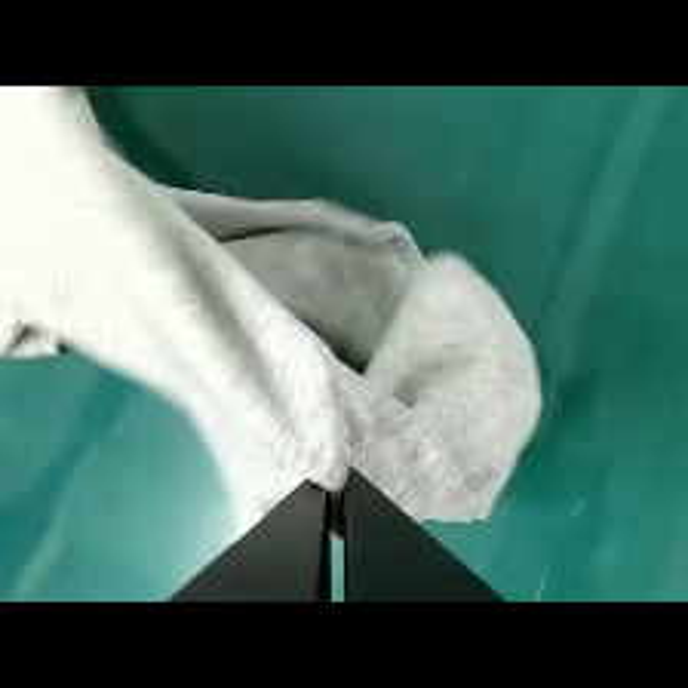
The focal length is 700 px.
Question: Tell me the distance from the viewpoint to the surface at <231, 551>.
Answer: Looks like 12.1 centimeters.

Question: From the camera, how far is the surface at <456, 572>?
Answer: Somewhere near 11.1 centimeters.

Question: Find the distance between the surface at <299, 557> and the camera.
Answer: About 11.8 centimeters from the camera.

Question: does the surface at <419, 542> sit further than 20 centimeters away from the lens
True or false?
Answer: False

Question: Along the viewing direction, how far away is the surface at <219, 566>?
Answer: Maybe 11.5 centimeters.

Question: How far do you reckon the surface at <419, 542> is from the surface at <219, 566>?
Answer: Around 3.5 centimeters.

